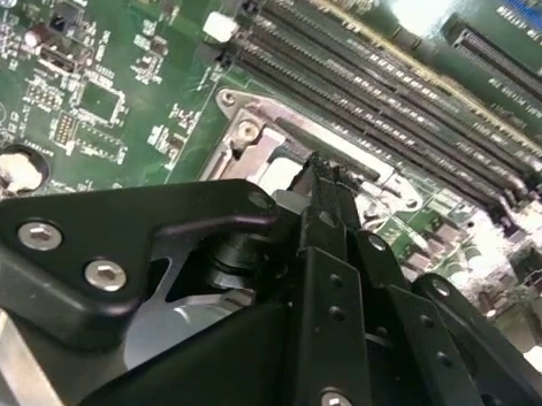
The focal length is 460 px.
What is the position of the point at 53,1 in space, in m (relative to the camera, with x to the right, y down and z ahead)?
(-0.079, -0.074, 0.171)

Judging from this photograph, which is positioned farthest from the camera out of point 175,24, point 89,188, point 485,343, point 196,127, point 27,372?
point 89,188

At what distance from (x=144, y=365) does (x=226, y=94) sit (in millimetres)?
137

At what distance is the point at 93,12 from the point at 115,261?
5.19 inches

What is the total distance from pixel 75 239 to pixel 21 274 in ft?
0.034

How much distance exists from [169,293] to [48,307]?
35mm

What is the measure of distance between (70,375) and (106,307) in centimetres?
1.1

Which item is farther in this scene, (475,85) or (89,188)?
(89,188)

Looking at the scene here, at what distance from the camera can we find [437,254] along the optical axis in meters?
0.222

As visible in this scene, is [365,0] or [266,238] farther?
[365,0]

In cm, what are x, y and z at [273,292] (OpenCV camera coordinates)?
(0.1, 2.1, 10.5)

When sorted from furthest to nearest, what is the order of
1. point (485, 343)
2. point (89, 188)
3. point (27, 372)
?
point (89, 188) > point (485, 343) > point (27, 372)

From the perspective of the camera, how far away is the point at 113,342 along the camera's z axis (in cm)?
7.1

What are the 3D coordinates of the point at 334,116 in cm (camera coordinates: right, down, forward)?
(2.6, -3.5, 18.4)

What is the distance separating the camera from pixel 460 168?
0.190 m

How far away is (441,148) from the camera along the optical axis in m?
0.187

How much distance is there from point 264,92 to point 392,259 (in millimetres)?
93

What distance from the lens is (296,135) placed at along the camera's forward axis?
18.9 centimetres

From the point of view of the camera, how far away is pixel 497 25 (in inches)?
6.31

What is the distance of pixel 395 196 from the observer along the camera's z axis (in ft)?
0.664

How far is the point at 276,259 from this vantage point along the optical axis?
11.3cm

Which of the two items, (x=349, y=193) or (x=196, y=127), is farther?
(x=196, y=127)

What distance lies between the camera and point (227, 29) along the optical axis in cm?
15.4
